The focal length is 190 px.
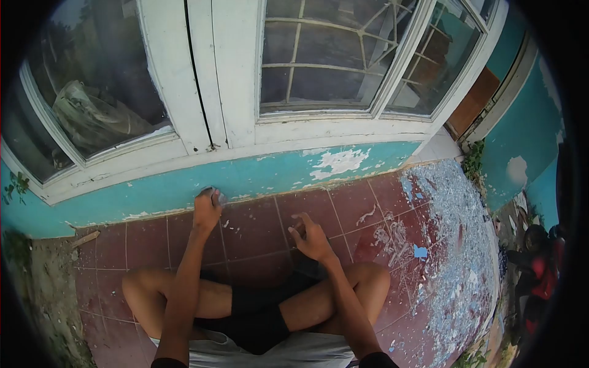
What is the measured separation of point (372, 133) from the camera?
459mm

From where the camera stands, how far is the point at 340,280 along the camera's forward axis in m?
0.363

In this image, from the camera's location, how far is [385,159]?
63.5 centimetres

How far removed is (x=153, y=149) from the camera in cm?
31.8

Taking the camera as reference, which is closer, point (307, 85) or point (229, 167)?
point (229, 167)

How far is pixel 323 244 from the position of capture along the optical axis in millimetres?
417

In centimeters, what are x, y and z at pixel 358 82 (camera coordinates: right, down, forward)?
(24.3, -33.5, 51.0)

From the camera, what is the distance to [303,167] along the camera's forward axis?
541 millimetres

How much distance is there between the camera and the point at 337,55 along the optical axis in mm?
1383

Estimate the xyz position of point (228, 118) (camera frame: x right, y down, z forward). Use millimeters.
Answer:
(-101, -124, 319)

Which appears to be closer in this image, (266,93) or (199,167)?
(199,167)

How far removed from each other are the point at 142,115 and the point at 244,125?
276 millimetres

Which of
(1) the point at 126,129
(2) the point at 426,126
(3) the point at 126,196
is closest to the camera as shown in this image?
(1) the point at 126,129

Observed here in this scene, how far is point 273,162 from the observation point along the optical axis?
1.581 ft

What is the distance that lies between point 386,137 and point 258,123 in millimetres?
391

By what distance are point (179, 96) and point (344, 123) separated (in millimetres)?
347

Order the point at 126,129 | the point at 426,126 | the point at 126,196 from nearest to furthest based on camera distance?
the point at 126,129 < the point at 126,196 < the point at 426,126

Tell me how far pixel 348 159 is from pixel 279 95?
28.4 centimetres

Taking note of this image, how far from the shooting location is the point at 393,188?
2.422ft

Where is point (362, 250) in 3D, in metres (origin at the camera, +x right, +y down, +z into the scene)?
(0.274, 0.226, 0.594)

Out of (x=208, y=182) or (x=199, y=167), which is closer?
(x=199, y=167)

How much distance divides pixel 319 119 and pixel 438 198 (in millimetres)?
847

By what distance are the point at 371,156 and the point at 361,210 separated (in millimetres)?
209
